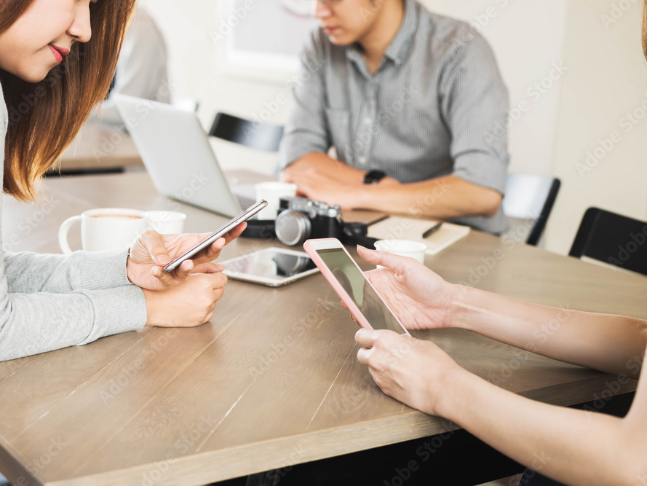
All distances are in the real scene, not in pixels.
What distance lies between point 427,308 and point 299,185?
2.57ft

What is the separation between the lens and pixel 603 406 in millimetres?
917

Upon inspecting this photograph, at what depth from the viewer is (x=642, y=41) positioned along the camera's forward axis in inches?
39.6

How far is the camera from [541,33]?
2.53 metres

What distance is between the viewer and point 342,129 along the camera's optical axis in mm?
2060

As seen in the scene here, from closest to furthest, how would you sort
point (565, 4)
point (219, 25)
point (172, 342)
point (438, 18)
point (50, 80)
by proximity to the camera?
point (172, 342), point (50, 80), point (438, 18), point (565, 4), point (219, 25)

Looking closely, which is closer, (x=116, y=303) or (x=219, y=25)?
(x=116, y=303)

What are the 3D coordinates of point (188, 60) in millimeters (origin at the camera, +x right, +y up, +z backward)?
(-1014, 1376, -4774)

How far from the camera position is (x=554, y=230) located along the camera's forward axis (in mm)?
2693

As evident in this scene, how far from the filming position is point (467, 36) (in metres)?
1.85

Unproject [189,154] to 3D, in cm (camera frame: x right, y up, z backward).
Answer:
(-31, 20, -146)

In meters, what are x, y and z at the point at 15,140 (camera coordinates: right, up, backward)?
(-0.53, 0.18, -1.09)

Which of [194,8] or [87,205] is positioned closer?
[87,205]

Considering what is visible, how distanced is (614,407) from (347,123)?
1337 millimetres

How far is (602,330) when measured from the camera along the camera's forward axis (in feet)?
2.80

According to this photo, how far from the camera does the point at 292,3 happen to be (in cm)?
390

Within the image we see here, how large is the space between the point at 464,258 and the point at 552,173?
151 cm

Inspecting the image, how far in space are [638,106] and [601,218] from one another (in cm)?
128

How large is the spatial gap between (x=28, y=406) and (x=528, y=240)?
1.43m

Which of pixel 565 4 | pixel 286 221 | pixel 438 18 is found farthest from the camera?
pixel 565 4

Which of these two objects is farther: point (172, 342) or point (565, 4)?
point (565, 4)

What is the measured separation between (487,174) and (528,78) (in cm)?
109

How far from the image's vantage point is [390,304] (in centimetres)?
93
